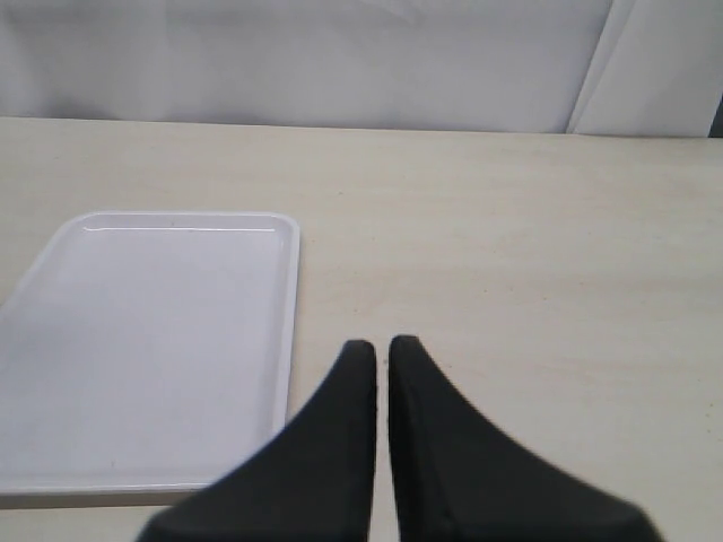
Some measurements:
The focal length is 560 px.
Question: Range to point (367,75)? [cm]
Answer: 65.2

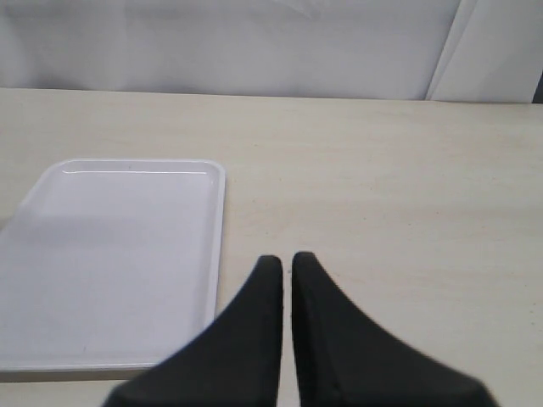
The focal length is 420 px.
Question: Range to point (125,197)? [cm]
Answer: 46.0

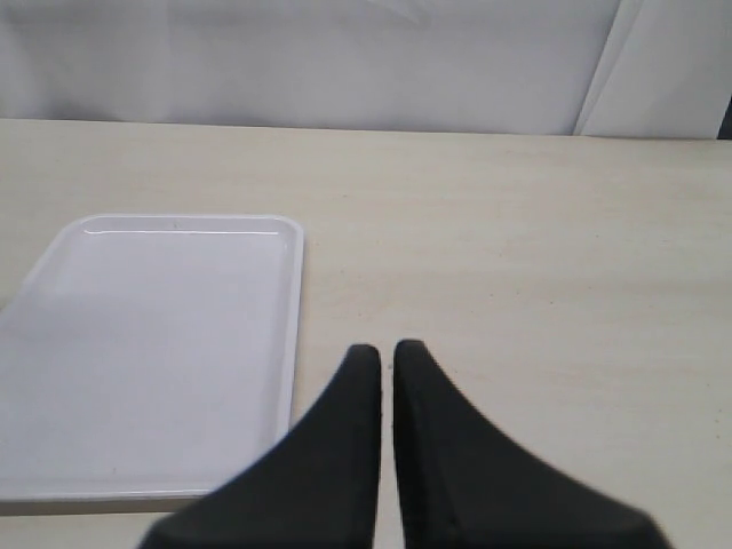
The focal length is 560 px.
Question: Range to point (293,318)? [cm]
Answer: 39.6

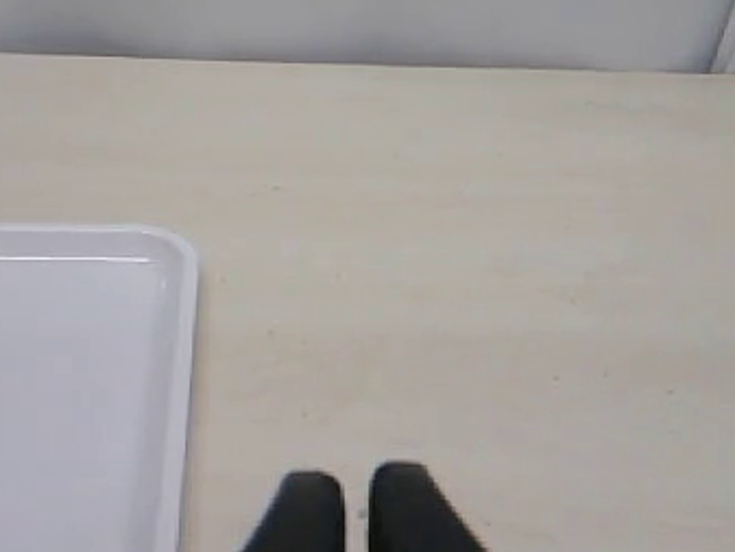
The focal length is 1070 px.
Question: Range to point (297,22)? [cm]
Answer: 68.1

